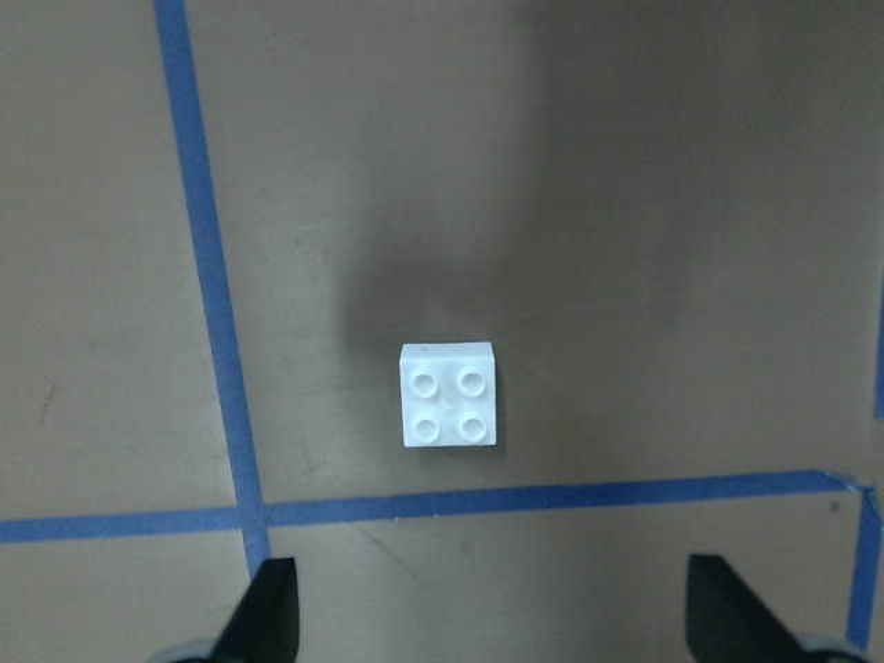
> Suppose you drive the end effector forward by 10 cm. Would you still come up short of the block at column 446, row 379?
No
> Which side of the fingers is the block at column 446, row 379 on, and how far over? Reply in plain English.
Taken left-right from the claw, the block at column 446, row 379 is located 1.2 cm to the left.
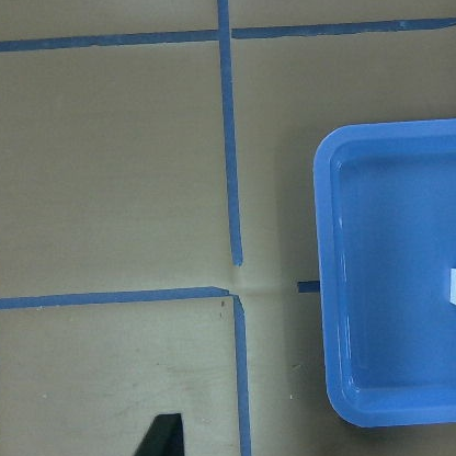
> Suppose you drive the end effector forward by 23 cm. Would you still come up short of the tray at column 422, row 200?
Yes
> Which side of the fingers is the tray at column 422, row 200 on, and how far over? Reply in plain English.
Taken left-right from the claw, the tray at column 422, row 200 is located 10.0 cm to the right.
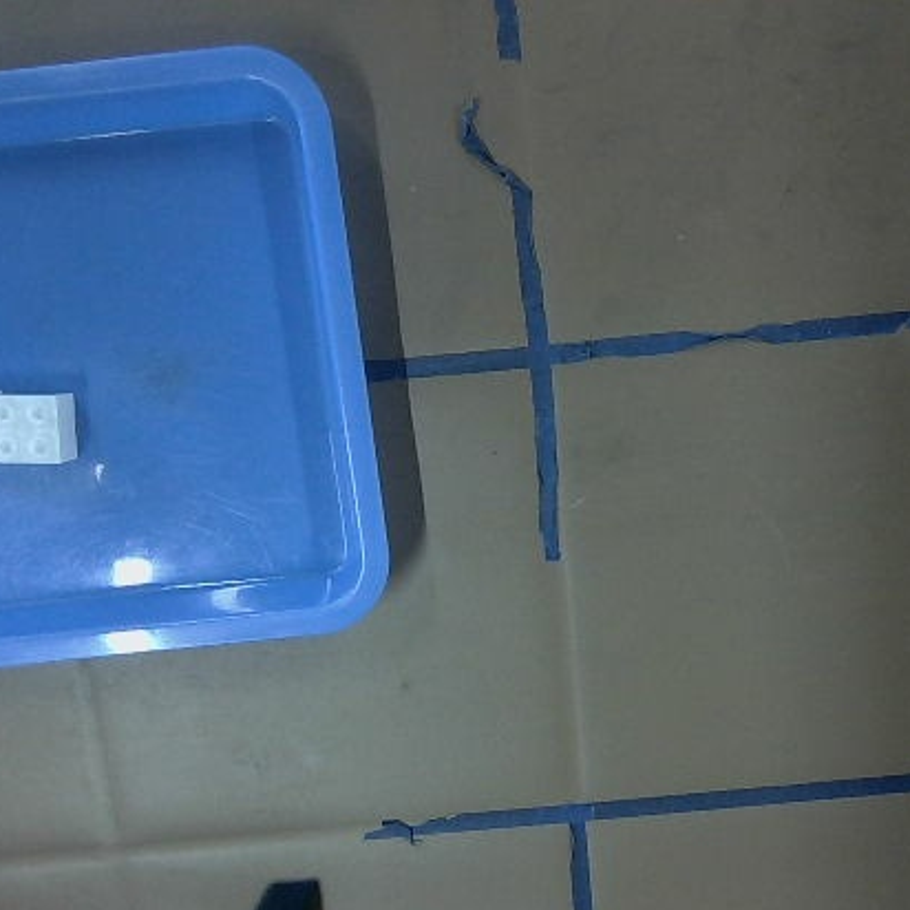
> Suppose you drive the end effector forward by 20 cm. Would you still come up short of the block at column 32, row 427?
Yes
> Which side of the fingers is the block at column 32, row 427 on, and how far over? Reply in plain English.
Taken left-right from the claw, the block at column 32, row 427 is located 25.8 cm to the left.
